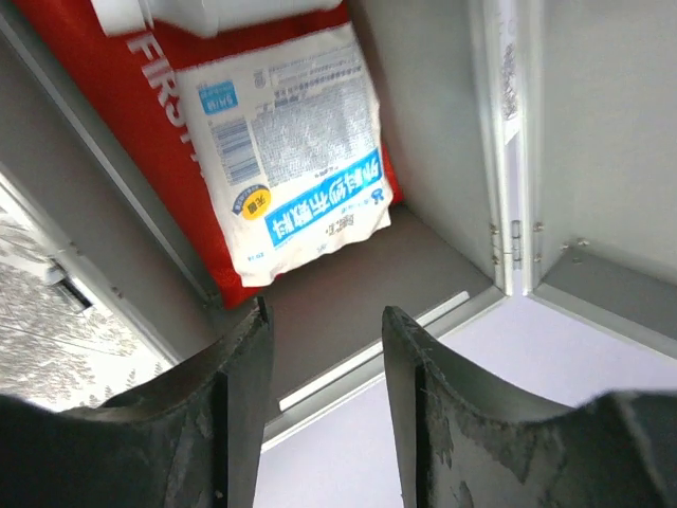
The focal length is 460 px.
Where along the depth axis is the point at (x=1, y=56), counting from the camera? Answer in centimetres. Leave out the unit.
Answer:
16.5
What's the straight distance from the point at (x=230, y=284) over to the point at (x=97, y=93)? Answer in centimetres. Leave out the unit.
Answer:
11.3
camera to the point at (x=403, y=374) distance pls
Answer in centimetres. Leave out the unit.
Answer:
10.9
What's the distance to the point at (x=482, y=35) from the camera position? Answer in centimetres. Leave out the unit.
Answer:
16.4
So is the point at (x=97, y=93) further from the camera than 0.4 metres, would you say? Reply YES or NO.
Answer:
NO
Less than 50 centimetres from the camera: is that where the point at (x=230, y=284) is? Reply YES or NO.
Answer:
YES
